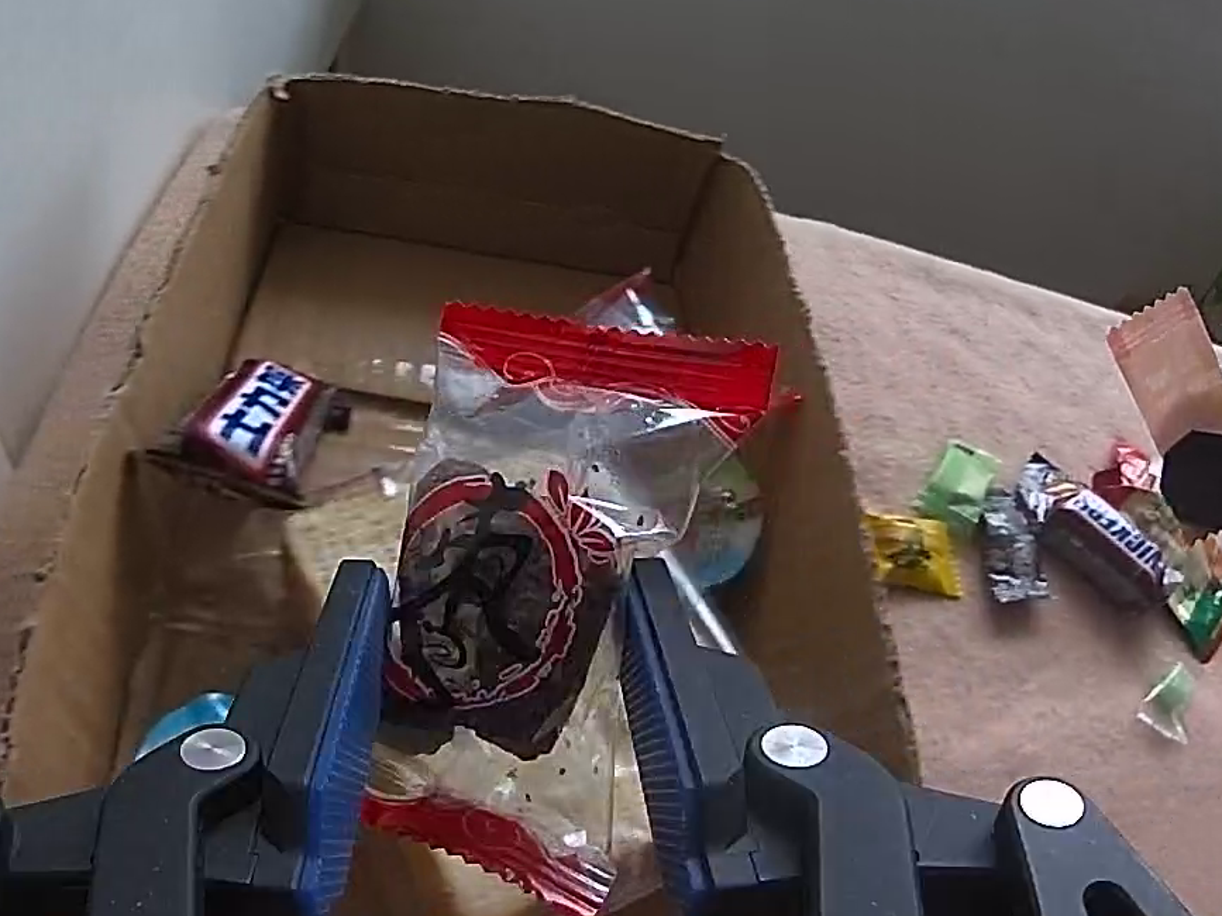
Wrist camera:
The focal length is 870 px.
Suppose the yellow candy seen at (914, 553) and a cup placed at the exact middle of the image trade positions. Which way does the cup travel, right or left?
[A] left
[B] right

[B] right

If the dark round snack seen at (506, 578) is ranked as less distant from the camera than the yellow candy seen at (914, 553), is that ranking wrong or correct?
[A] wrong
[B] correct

[B] correct

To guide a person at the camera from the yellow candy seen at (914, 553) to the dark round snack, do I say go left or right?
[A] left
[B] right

[A] left

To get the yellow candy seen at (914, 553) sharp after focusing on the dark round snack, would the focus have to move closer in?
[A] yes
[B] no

[B] no

